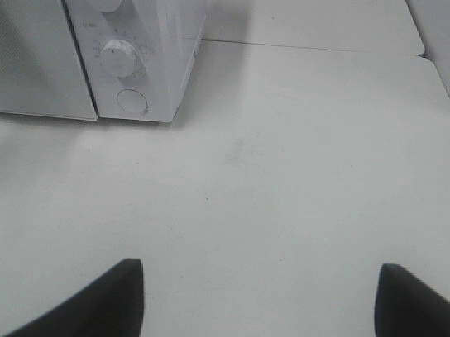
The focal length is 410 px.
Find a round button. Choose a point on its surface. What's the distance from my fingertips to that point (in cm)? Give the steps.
Where the fingertips would meet: pixel (265, 289), depth ≈ 12.0 cm
Round button: pixel (131, 101), depth ≈ 49.9 cm
Forward = object depth - fingertip depth = 49.9 - 12.0 = 37.9 cm
Right of the fingertips ≈ -16.1 cm
Down from the fingertips ≈ -12.9 cm
Distance = √(forward² + right² + down²) = √(37.9² + (-16.1)² + (-12.9)²) = 43.2 cm
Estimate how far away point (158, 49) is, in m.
0.45
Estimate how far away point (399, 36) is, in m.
0.73
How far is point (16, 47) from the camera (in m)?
0.46
